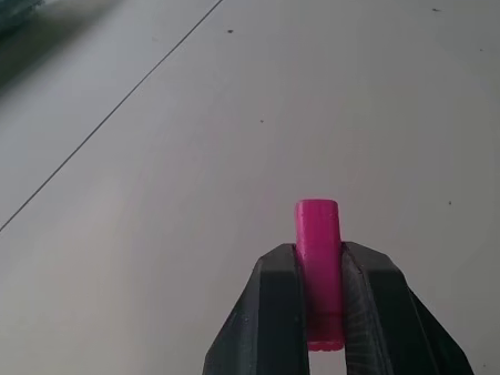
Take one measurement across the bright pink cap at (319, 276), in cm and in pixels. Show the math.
True size ≈ 3.3 cm
Edge pixels: (317, 199), (322, 349)
Apparent size = √((322 - 317)² + (349 - 199)²) = 150 px
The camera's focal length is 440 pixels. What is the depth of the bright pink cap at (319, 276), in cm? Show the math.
Depth = focal length × true size / apparent size = 440 × 3.3 / 150 = 9.7 cm
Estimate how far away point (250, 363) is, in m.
0.062
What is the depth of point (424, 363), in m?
0.062
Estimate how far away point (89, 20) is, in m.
0.269
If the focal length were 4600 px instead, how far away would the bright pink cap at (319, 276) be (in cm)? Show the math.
Depth = focal length × true size / apparent size = 4600 × 3.3 / 150 = 101.2 cm
